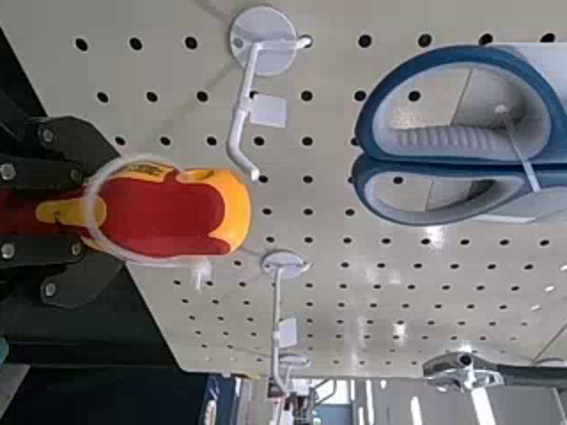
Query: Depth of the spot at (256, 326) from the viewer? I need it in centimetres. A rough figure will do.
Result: Depth: 38 cm.
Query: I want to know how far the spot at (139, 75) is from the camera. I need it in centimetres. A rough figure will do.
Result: The spot at (139, 75) sits about 21 cm away.
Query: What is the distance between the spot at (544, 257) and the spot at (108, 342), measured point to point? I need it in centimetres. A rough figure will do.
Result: Estimated: 47 cm.
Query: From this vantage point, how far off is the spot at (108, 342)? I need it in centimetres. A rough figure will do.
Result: The depth is 47 cm.
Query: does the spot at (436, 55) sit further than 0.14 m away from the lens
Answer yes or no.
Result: No.
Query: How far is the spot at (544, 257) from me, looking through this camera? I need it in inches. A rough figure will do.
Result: Roughly 11 in from the viewpoint.
